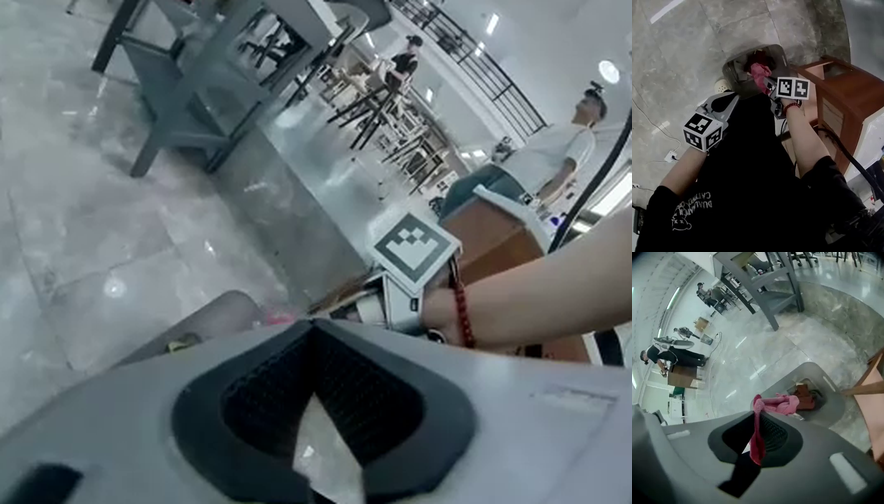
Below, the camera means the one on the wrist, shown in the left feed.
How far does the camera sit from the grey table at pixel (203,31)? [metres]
0.576
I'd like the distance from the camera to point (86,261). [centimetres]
47.7
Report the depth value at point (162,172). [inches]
30.7
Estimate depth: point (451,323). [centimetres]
22.6
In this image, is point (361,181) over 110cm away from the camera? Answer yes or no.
yes
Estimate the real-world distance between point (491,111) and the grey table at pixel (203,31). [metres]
6.302
